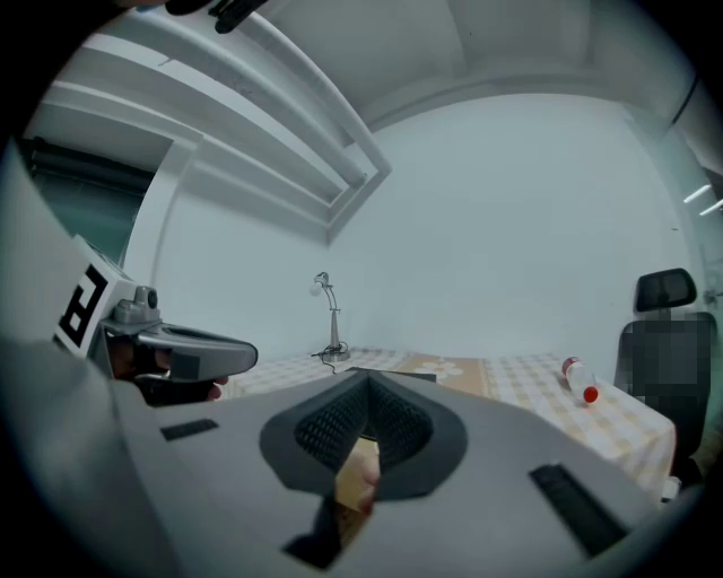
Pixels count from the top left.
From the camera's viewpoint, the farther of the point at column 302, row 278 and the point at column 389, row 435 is the point at column 302, row 278.
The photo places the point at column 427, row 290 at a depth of 805 millimeters.
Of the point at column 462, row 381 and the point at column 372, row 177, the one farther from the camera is the point at column 372, row 177.
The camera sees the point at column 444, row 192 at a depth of 797 millimeters.
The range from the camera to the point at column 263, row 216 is 797 millimeters.
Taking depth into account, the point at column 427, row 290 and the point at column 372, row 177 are 864 millimeters apart.
